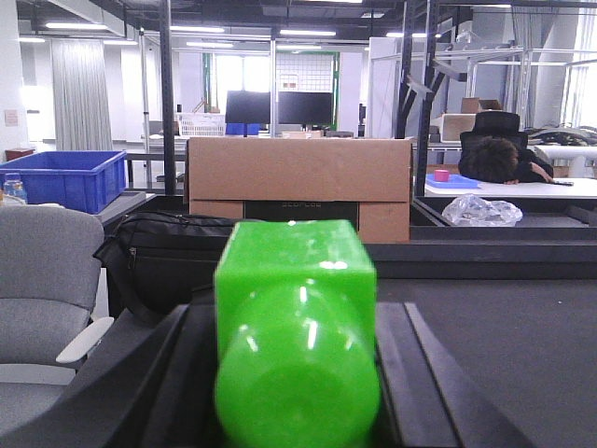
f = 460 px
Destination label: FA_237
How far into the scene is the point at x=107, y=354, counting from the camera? 66.1 cm
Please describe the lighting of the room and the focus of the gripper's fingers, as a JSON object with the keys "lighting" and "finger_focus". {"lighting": "bright overhead lights", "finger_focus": "blurry"}
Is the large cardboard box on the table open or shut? It appears shut.
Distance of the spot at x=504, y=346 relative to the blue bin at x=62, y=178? 127.6 cm
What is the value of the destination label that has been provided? FA_237
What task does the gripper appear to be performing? The gripper appears to be holding a bright green object above a dark surface.
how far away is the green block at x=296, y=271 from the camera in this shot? 8.8 cm
